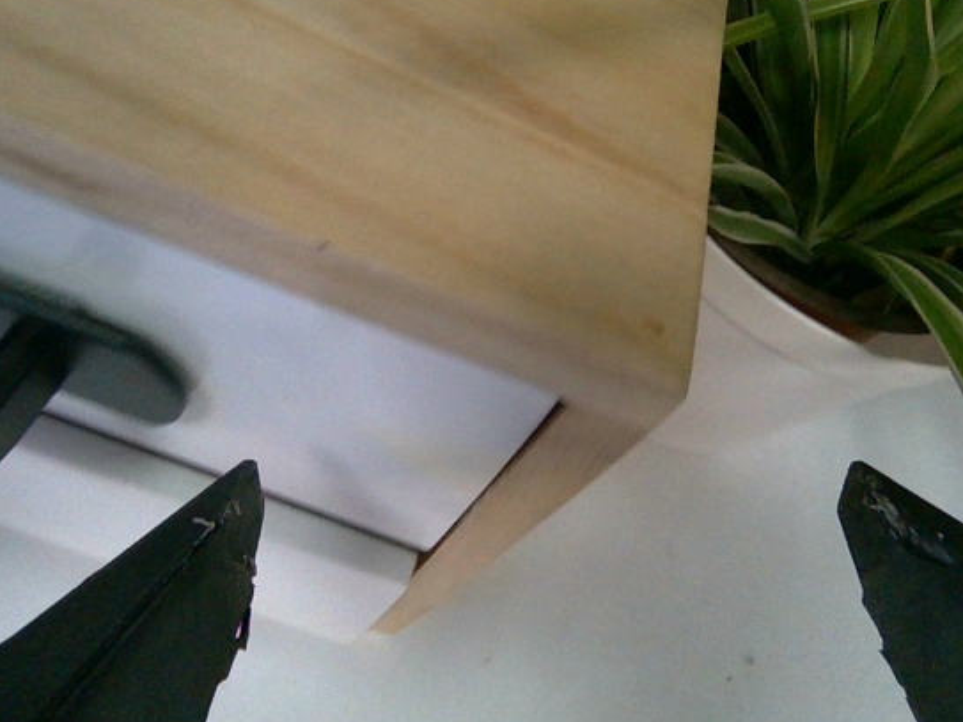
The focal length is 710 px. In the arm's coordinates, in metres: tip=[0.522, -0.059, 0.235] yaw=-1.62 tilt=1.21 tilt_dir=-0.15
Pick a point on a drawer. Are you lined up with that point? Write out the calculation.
Drawer: at (376, 430)
Going straight down, the gripper lands at: (536, 480)
Offset right in the picture: about -0.023 m
Offset up in the picture: about 0.011 m
Picture right, in the arm's axes = (cos(yaw), sin(yaw)) = (cos(-1.62), sin(-1.62)) = (-0.049, -0.999)
Picture up, in the arm's axes = (-sin(yaw), cos(yaw)) = (0.999, -0.049)
Move = offset right * picture right + offset up * picture up = -0.023 * (-0.049, -0.999) + 0.011 * (0.999, -0.049) = (0.012, 0.022) m
Goal = tip + move = (0.522, -0.059) + (0.012, 0.022) = (0.534, -0.037) m
Distance to move = sqrt(0.012^2 + 0.022^2) = 0.025 m
Lined up (within 0.02 m)? 0.025 >= 0.02, so no
